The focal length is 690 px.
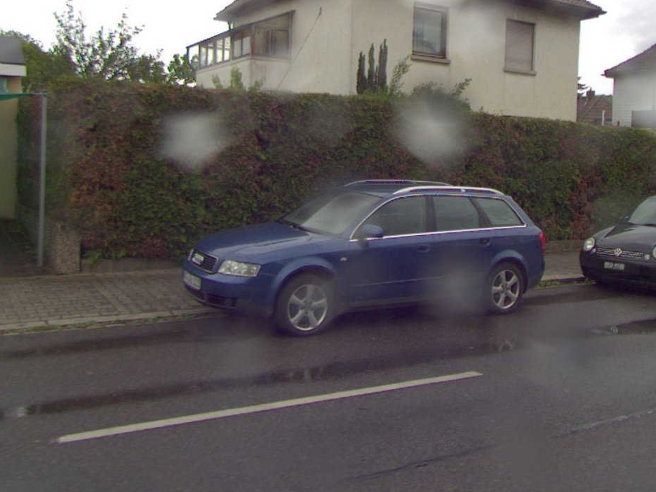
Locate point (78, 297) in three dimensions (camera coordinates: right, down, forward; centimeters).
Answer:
(-285, 56, 797)

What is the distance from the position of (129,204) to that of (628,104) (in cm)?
3239

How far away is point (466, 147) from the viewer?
1241 centimetres

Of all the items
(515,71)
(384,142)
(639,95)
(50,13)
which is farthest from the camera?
(639,95)

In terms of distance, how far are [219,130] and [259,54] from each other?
11.1 meters

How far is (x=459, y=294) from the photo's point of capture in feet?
25.9

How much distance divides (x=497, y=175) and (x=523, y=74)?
9.65m

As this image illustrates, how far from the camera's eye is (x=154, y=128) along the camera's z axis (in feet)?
30.1

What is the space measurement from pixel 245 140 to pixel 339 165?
5.70 feet

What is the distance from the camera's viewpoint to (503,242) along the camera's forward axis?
8.13 meters

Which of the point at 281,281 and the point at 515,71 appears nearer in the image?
the point at 281,281

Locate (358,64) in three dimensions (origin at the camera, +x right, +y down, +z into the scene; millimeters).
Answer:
(708, -4097, 15941)

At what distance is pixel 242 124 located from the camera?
9835 millimetres

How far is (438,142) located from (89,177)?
586cm

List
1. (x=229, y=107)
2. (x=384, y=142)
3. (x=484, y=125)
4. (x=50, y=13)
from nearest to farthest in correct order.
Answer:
(x=229, y=107) < (x=384, y=142) < (x=484, y=125) < (x=50, y=13)

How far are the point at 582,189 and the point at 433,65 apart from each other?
661cm

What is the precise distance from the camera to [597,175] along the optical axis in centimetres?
1468

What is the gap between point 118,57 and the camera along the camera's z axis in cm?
1796

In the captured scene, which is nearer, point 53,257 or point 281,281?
point 281,281

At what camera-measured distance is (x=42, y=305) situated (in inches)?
296

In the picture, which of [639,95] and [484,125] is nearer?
[484,125]

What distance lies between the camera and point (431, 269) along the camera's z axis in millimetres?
7546

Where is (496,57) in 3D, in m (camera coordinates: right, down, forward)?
(5.09, -5.47, 20.49)
